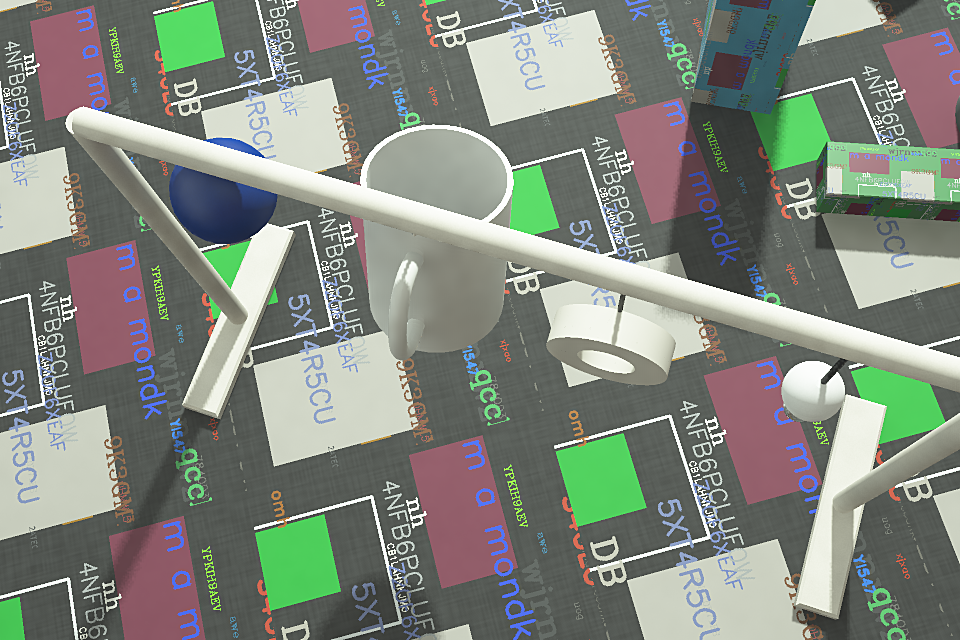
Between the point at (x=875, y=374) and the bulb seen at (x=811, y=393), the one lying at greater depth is the point at (x=875, y=374).
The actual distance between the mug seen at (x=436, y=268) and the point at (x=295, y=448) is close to 0.312 m.
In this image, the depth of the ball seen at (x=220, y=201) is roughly 0.571 m.
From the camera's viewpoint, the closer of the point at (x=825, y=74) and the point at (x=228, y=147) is the point at (x=228, y=147).
